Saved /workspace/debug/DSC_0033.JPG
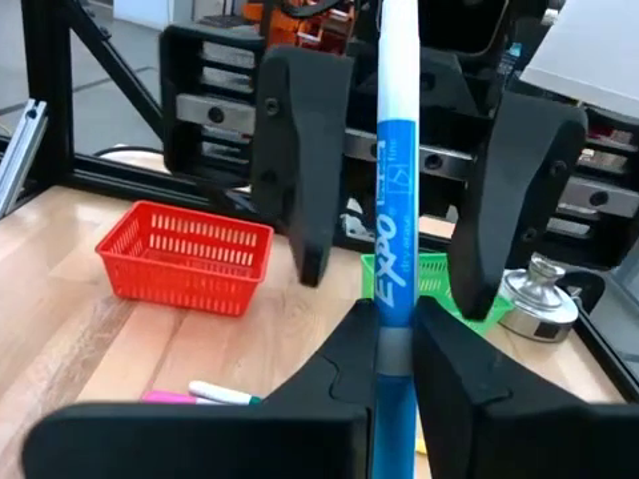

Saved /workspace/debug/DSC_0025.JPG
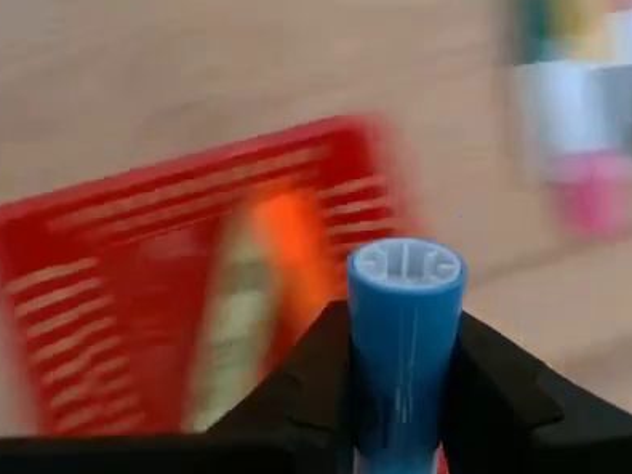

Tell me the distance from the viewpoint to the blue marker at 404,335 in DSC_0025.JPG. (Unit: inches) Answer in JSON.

{"result_in": 3.0}

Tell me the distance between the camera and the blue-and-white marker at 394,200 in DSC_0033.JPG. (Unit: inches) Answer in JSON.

{"result_in": 3.8}

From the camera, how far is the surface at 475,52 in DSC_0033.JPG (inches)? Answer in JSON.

{"result_in": 6.3}

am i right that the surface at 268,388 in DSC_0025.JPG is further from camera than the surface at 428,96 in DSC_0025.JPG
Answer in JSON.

{"result": false}

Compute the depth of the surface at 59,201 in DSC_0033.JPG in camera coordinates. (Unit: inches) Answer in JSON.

{"result_in": 21.6}

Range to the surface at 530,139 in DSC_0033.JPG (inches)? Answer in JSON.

{"result_in": 5.0}

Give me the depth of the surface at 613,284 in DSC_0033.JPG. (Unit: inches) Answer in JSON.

{"result_in": 107.0}

